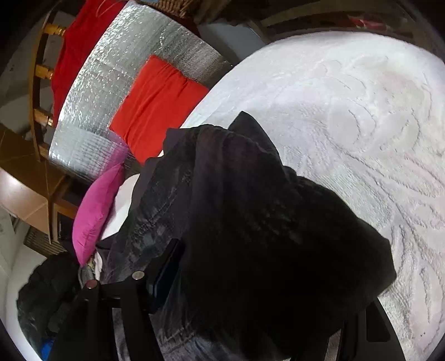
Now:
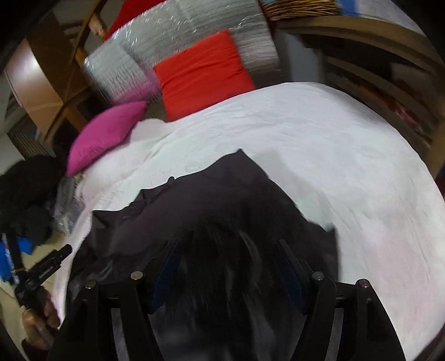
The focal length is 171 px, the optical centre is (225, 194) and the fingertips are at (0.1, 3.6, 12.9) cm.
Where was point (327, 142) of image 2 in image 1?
[312, 81]
